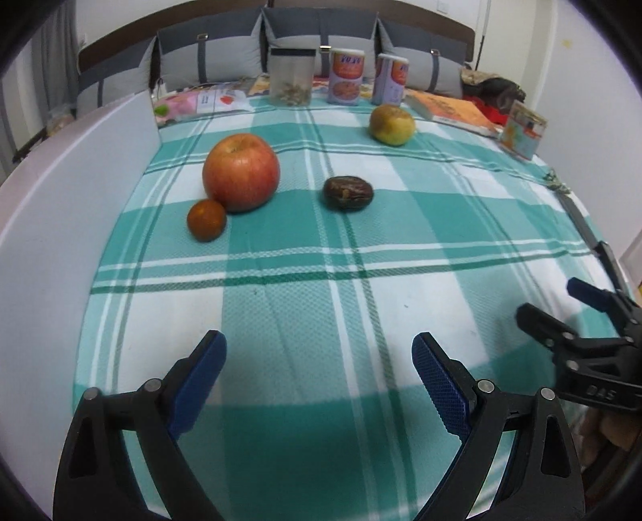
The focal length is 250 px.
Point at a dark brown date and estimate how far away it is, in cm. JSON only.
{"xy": [348, 193], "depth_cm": 18.7}
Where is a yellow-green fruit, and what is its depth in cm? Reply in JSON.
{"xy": [392, 124], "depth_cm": 26.7}
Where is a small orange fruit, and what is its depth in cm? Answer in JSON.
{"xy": [207, 219], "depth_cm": 16.4}
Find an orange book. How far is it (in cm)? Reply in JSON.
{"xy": [454, 110], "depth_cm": 41.8}
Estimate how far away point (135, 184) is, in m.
0.226
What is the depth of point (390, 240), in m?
0.188
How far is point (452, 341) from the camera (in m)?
0.138
